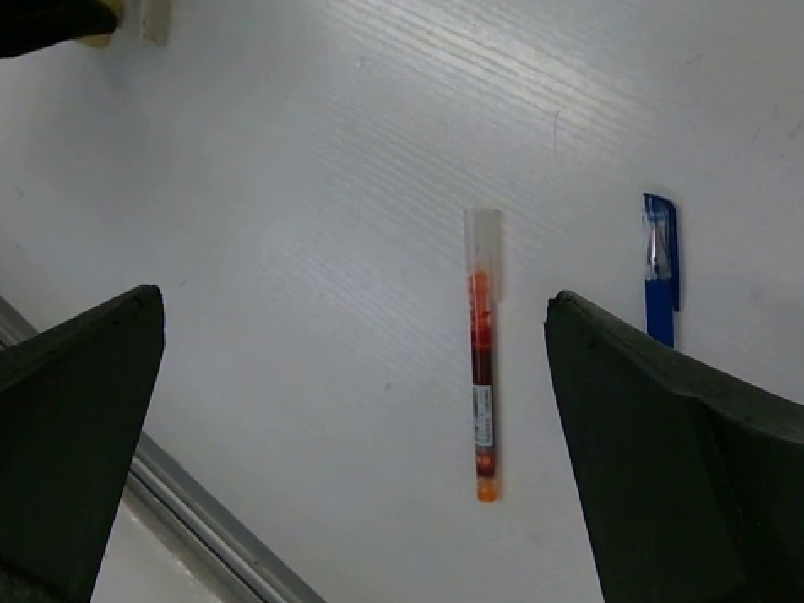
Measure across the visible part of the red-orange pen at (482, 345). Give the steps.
Actual size ≈ 14.0 cm
Edge pixels: (482, 210), (482, 500)
Size in the image = 500 - 210 = 290 px
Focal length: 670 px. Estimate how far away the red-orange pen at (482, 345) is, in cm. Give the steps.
Distance from the camera = focal length · actual size / size in the image = 670 · 14.0 / 290 = 32.3 cm
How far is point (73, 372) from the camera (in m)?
0.11
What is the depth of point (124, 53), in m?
0.41
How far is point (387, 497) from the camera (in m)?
0.35
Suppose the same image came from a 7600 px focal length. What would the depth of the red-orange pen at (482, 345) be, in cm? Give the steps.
Distance from the camera = focal length · actual size / size in the image = 7600 · 14.0 / 290 = 366.9 cm
